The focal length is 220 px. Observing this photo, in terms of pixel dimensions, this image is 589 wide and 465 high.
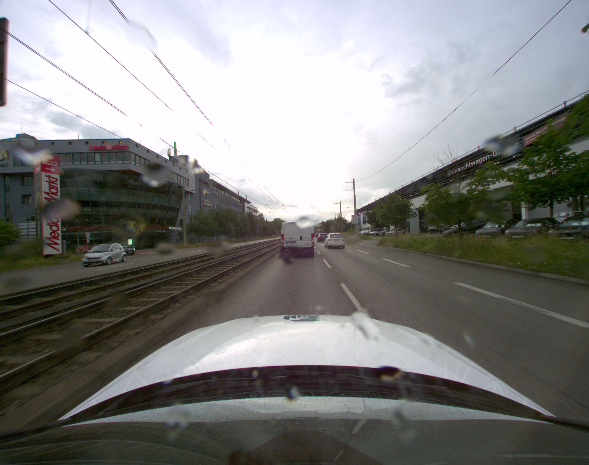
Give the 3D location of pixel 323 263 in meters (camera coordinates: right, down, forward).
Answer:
(1.19, 1.55, 10.63)

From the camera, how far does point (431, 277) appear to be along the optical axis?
716 centimetres

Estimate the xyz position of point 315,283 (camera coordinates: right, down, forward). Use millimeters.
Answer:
(531, 1573, 6767)

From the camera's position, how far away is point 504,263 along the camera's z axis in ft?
28.7

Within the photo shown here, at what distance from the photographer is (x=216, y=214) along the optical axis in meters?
59.6

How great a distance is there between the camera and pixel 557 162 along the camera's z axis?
52.6 feet

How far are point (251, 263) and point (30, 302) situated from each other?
713 cm

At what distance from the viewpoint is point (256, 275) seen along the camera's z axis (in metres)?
7.92

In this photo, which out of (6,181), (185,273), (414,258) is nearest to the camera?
(185,273)

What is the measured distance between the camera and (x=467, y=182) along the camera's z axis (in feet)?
42.5

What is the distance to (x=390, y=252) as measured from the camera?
15.9 m

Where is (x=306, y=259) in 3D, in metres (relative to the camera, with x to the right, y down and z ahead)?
(0.47, 1.60, 12.50)

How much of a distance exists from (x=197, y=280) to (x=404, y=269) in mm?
7918

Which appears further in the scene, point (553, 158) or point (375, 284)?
point (553, 158)

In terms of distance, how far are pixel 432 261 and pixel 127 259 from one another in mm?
21736

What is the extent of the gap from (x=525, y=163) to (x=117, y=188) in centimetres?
5977

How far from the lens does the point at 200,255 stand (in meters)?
17.3

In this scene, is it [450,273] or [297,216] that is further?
[297,216]

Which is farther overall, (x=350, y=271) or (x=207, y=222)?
(x=207, y=222)

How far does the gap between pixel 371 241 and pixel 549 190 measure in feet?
60.2

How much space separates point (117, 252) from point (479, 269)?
73.5 feet

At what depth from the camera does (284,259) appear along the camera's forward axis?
12.9m

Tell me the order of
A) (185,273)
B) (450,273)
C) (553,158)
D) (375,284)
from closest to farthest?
(375,284) < (450,273) < (185,273) < (553,158)
